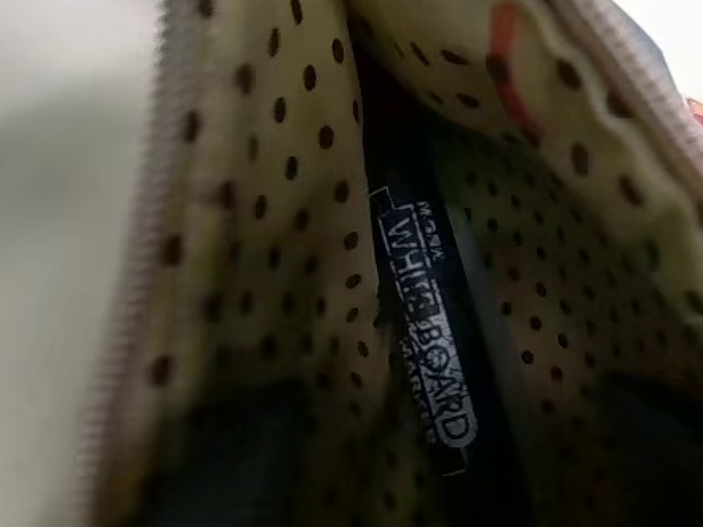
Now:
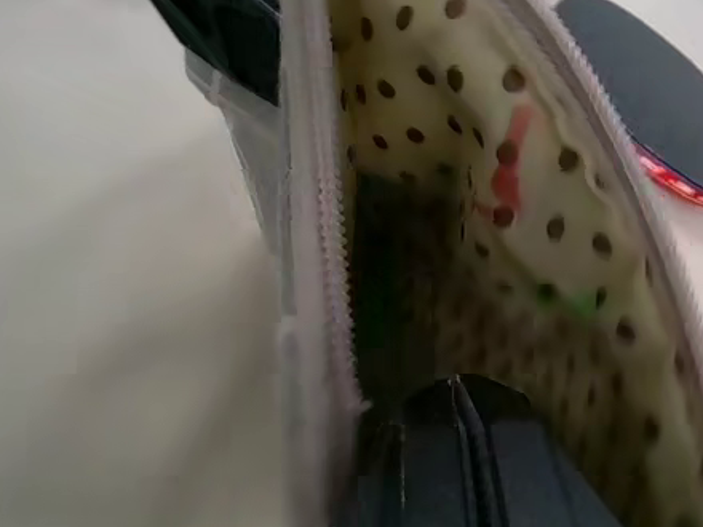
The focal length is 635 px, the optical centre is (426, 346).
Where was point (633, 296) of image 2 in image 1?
moved
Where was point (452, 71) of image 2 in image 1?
moved
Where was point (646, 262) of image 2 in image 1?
moved
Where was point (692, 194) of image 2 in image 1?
hidden
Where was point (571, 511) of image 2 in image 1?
on the gripper
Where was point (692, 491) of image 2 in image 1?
on the gripper
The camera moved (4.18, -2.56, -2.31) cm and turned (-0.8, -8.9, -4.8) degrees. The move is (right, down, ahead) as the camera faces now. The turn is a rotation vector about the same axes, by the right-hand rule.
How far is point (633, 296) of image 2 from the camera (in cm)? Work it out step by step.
In image 1: it moved, so can't triangulate
Estimated depth ≈ 7.8 cm
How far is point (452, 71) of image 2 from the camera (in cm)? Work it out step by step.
In image 1: it moved, so can't triangulate
Estimated depth ≈ 8.6 cm
